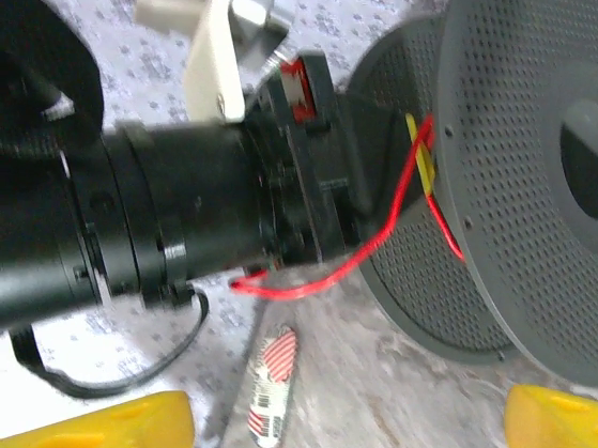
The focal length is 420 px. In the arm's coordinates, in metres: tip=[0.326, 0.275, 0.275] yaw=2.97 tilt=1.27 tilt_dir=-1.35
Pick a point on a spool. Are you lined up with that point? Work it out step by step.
Spool: at (556, 186)
Where the gripper would land if it went straight down: right of the picture
Offset right in the picture ≈ 0.037 m, ignoring height (the point only appears left of the landing spot because of the viewpoint)
Offset up in the picture ≈ 0.088 m
Picture right, in the arm's axes = (cos(yaw), sin(yaw)) = (cos(2.97), sin(2.97)) = (-0.985, 0.171)
Picture up, in the arm's axes = (-sin(yaw), cos(yaw)) = (-0.171, -0.985)
Move = offset right * picture right + offset up * picture up = 0.037 * (-0.985, 0.171) + 0.088 * (-0.171, -0.985) = (-0.051, -0.080) m
New position = tip + move = (0.326, 0.275) + (-0.051, -0.080) = (0.275, 0.195) m
Distance to move = sqrt((-0.051)^2 + (-0.080)^2) = 0.095 m
Lined up (within 0.02 m)? 0.095 >= 0.02, so no
